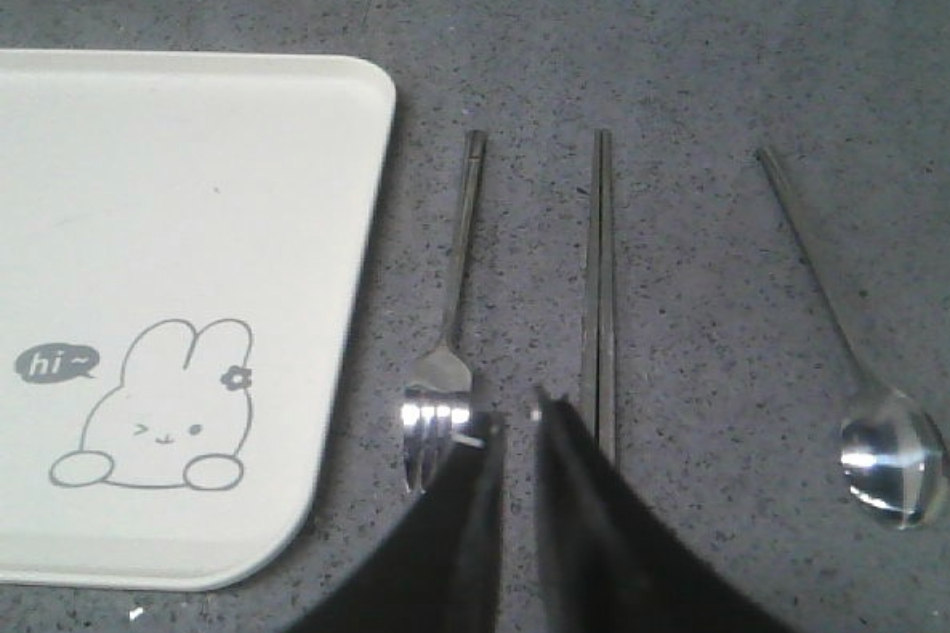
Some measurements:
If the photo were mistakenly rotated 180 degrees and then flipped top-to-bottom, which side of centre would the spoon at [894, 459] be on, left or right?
left
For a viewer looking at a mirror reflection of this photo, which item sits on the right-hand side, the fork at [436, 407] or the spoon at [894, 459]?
the fork
